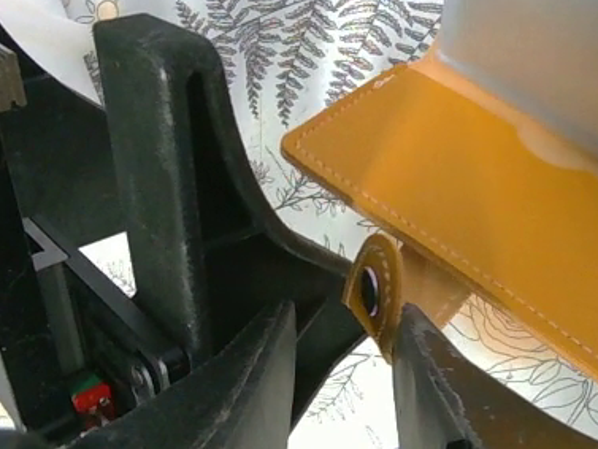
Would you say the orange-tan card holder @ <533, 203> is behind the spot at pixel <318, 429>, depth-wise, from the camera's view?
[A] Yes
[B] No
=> [B]
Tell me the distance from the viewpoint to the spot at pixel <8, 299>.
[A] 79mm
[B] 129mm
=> [B]
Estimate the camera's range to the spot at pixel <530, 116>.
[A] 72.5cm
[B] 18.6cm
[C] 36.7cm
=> [B]
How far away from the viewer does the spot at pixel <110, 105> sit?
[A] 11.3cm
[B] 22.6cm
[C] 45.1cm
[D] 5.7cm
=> [A]
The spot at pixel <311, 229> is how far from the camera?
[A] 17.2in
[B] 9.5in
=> [B]
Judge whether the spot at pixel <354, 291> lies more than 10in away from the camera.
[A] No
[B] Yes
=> [A]
